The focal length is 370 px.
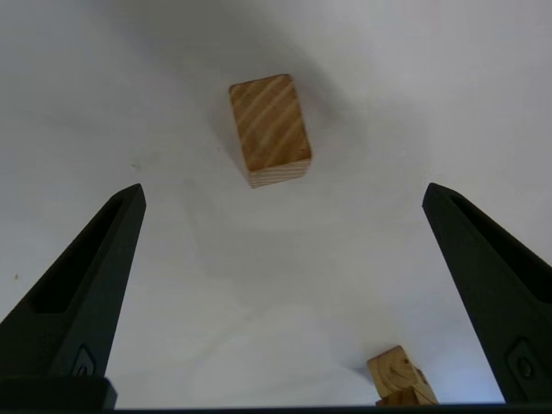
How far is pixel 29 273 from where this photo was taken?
176 millimetres

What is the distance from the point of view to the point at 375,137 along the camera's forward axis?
0.553 ft

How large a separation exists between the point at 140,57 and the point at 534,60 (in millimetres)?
161

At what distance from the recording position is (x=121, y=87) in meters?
0.134

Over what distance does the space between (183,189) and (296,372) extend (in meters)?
0.182

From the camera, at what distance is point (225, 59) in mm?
136

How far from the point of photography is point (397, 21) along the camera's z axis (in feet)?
0.461

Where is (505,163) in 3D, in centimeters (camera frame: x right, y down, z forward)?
(11.7, -2.2, 19.3)

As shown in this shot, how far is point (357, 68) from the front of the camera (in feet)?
0.485

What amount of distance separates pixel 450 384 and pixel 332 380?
125mm

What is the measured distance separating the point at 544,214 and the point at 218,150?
196 millimetres

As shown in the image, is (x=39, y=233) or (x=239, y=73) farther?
(x=39, y=233)

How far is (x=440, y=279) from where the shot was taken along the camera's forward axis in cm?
24.1

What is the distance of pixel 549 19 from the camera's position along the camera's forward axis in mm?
152

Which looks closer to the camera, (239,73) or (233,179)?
(239,73)

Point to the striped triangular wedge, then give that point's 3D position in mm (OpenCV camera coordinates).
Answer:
[270,129], at (-2, -29, 140)

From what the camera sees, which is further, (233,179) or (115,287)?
(233,179)

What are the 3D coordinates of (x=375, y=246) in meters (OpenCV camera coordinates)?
(0.056, 0.023, 0.211)
